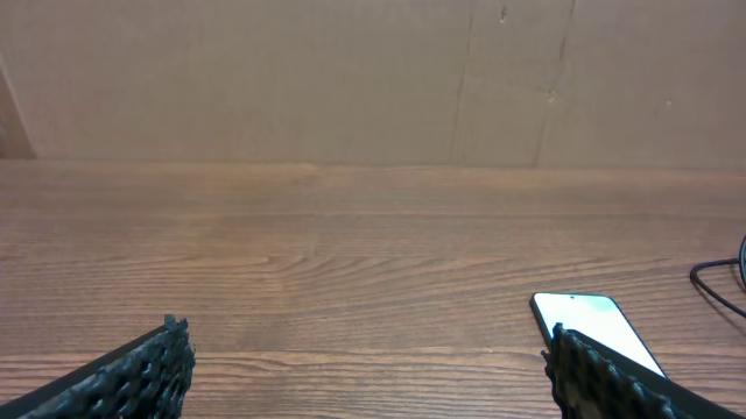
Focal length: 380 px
lateral delta fingertips to the phone
Report lengths in inches. Use a full sentence. Answer: Lining my fingers up with the phone takes a sideways move of 7.4 inches to the right.
Quick check: fingertips to the phone, along the approach axis, how far, in inches? Use a full sentence. Answer: The approach-axis offset between the TCP and the phone is 7.3 inches.
